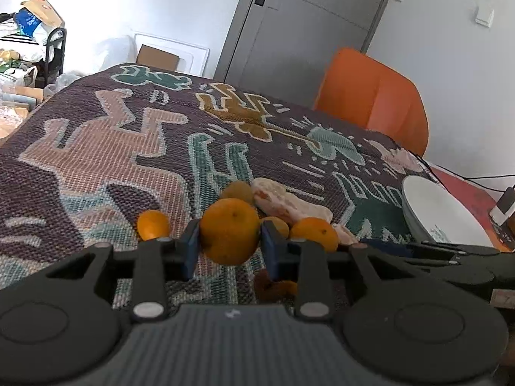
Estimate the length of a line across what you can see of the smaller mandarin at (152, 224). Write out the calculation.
Real size: about 2.4 cm
Endpoints: (135, 227), (169, 222)
Size in the image = sqrt((169 - 135)^2 + (227 - 222)^2) = 34 px
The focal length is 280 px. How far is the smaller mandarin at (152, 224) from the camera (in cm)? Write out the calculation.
Depth = focal length * real size / size in the image = 280 * 2.4 / 34 = 19.8 cm
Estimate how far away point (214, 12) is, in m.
1.485
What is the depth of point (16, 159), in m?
0.196
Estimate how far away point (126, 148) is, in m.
0.268
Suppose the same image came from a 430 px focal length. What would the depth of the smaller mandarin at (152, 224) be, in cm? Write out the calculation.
Depth = focal length * real size / size in the image = 430 * 2.4 / 34 = 30.4 cm
